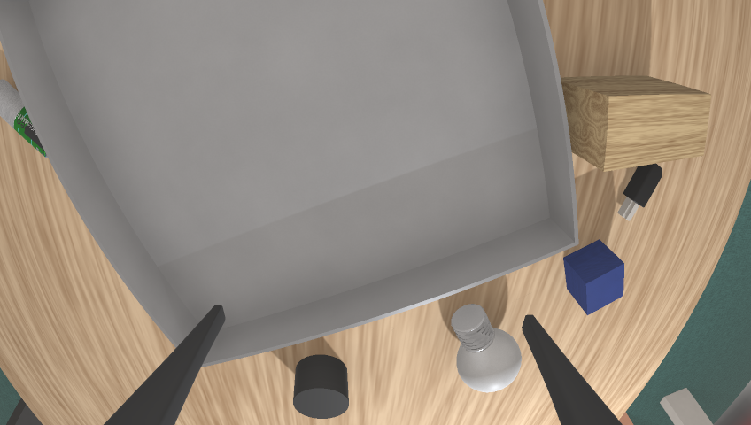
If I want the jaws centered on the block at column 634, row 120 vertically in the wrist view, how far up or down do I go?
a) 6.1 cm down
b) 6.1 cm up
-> b
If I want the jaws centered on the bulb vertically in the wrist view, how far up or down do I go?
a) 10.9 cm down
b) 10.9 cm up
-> a
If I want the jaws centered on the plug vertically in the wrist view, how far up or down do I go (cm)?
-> 0.4 cm up
